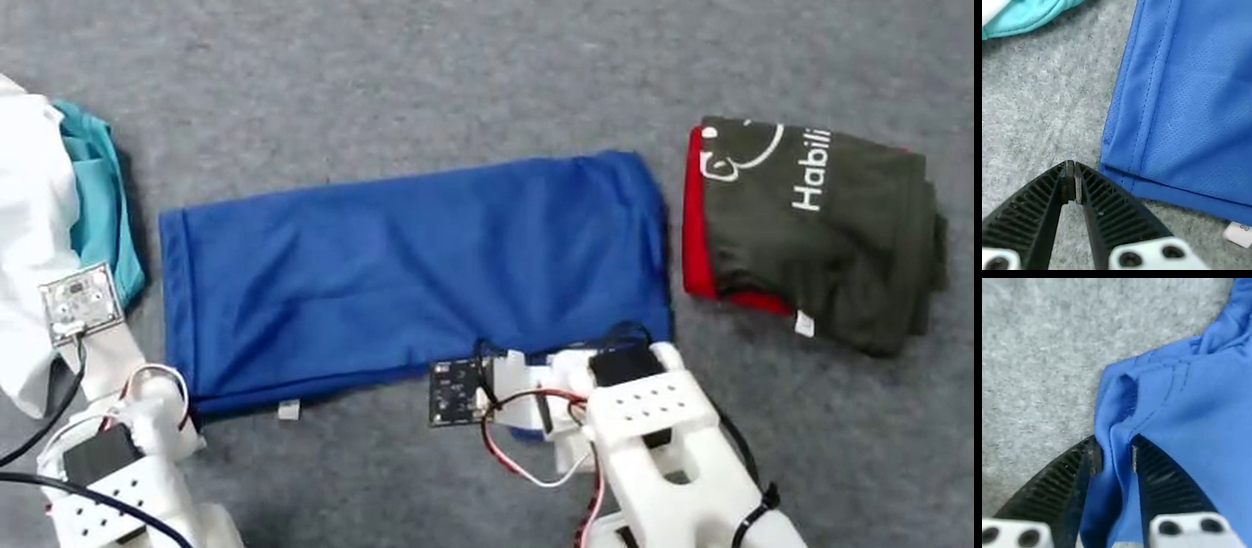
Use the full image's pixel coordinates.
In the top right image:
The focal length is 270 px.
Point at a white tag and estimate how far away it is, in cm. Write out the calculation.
Pixel: (1242, 234)
Edge pixels: (1236, 243), (1245, 225)
Size in pixels = √((1245 − 1236)² + (243 − 225)²) = 20 px
True size ≈ 1.0 cm
Distance = focal length × true size / size in pixels = 270 × 1.0 / 20 = 13.5 cm
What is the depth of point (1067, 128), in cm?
14.4
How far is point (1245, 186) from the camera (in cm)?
12.7
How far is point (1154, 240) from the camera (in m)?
0.08
